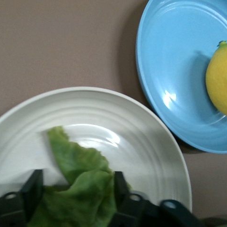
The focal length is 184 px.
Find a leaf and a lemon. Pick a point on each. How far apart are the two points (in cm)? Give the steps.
Leaf: pixel (79, 163), depth ≈ 14.7 cm
Lemon: pixel (225, 80), depth ≈ 18.1 cm
Gap in the image plane ≈ 16.1 cm
Depth gap = 18.1 − 14.7 = 3.4 cm
Straight-line distance = √(gap in the image plane² + depth gap²) = √(16.1² + 3.4²) = 16.5 cm
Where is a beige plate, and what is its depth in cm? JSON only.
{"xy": [137, 123], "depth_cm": 16.6}
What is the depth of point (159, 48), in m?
0.201
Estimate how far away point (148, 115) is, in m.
0.163
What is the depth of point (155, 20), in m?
0.198
